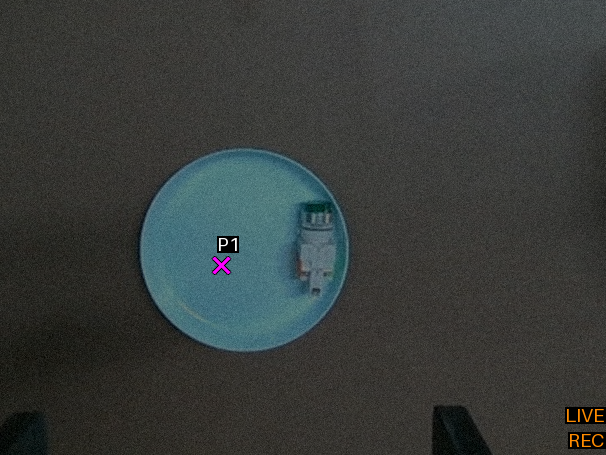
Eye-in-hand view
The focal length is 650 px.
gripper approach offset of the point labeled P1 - 0.424 m
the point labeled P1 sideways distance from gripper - 0.048 m to the left
